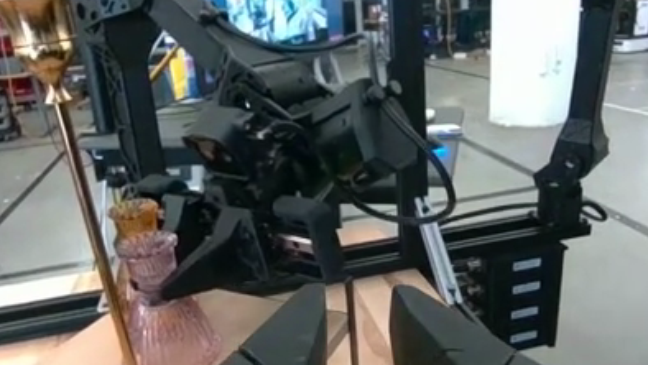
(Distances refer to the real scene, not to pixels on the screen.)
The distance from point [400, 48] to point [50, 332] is 23.5 inches.
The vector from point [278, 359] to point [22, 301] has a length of 32.8 inches.
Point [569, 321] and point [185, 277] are 83.8 inches apart.
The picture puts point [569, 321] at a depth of 83.5 inches.
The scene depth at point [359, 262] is 30.8 inches.
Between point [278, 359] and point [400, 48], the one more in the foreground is point [278, 359].
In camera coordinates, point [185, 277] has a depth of 14.0 inches.
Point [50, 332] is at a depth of 26.9 inches.
